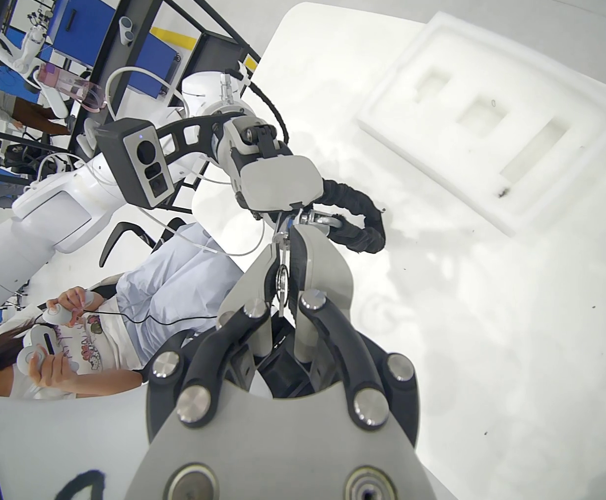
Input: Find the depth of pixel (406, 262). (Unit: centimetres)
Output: Somewhere near 40.0 centimetres.
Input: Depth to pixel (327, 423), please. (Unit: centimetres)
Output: 5.5 centimetres, roughly.
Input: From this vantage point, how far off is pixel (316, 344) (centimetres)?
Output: Close to 8.5 centimetres.
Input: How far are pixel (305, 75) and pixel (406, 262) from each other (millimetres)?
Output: About 442 millimetres, straight-line.
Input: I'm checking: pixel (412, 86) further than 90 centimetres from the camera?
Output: No
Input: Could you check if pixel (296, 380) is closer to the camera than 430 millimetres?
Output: No
